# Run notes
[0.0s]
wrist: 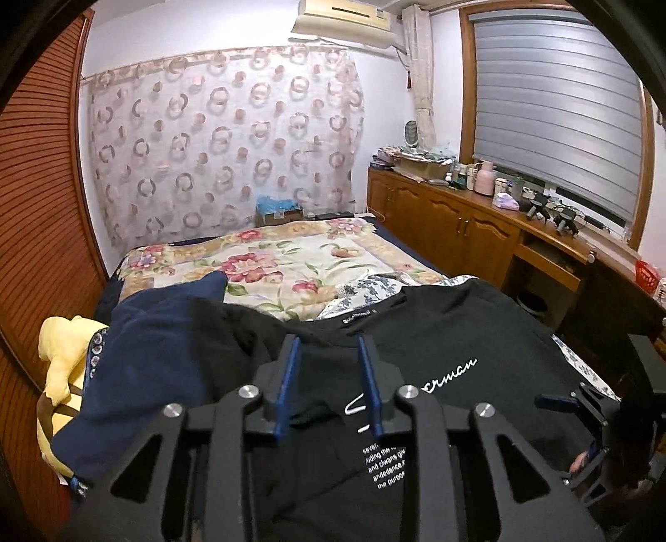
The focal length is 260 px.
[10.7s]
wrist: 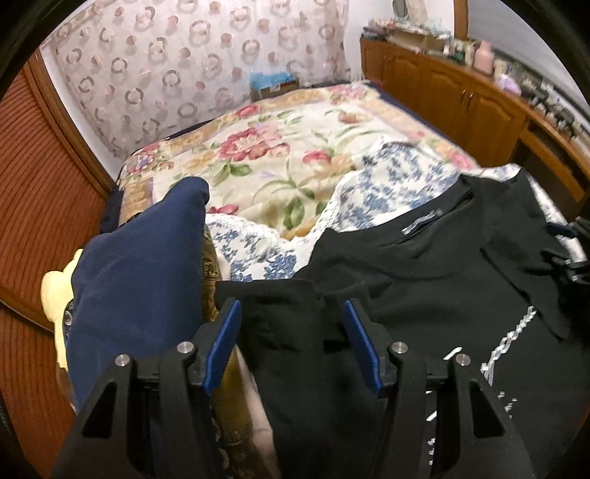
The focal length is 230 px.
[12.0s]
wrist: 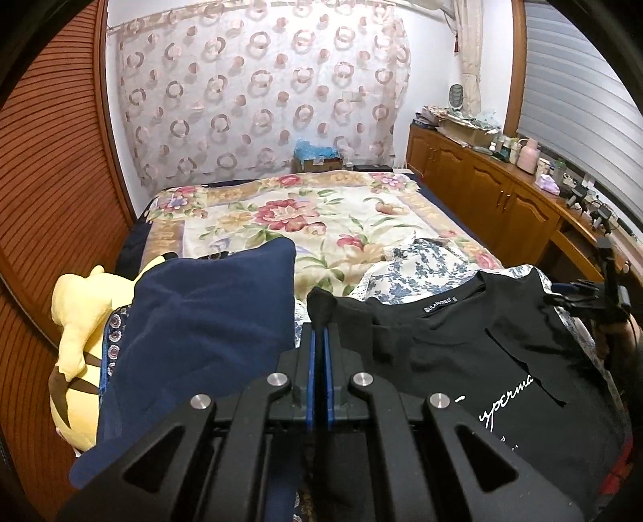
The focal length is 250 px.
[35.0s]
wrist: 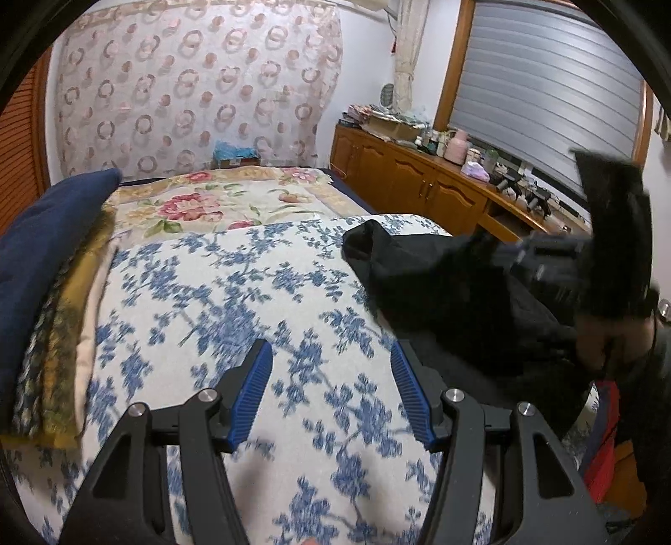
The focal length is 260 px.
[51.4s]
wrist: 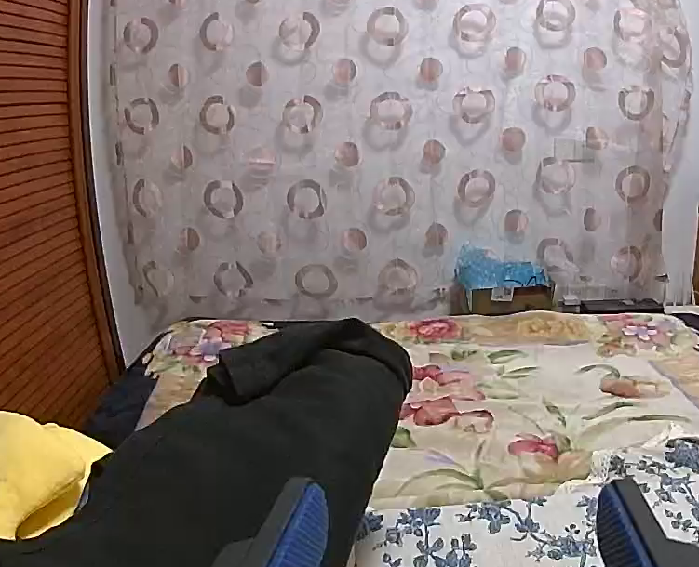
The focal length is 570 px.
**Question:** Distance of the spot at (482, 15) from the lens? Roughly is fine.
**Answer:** 1.9 m

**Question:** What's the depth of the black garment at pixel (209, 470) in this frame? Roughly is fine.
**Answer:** 0.3 m

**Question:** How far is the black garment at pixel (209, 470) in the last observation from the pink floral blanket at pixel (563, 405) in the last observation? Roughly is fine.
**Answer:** 0.9 m

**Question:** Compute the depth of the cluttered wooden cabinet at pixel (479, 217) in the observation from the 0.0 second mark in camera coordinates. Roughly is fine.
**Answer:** 1.3 m

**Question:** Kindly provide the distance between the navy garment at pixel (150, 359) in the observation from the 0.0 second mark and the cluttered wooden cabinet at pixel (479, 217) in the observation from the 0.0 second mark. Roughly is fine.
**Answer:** 1.6 m

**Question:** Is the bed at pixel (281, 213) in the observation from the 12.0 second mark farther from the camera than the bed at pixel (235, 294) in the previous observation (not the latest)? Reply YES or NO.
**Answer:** YES

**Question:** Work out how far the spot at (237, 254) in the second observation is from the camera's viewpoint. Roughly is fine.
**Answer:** 0.5 m

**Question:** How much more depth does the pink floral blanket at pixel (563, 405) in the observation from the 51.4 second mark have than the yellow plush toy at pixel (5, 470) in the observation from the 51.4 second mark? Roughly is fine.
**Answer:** 0.6 m

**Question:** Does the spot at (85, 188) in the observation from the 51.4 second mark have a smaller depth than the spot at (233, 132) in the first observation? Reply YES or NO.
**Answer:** YES

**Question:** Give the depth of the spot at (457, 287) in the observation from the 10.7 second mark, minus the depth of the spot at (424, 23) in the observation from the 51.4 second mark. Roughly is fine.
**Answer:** -1.8 m

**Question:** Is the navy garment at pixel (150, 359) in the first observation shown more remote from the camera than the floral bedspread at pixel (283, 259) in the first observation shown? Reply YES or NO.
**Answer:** NO

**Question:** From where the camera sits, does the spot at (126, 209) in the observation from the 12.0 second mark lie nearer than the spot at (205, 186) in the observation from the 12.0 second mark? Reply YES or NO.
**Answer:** YES

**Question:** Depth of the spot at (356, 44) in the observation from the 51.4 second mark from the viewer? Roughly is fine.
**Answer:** 2.0 m

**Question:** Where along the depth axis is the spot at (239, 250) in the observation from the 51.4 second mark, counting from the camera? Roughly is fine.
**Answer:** 2.2 m

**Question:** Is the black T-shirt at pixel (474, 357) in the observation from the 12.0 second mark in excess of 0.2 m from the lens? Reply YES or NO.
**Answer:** YES

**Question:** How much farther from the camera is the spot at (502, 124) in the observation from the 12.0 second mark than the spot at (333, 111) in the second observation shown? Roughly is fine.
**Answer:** 0.4 m

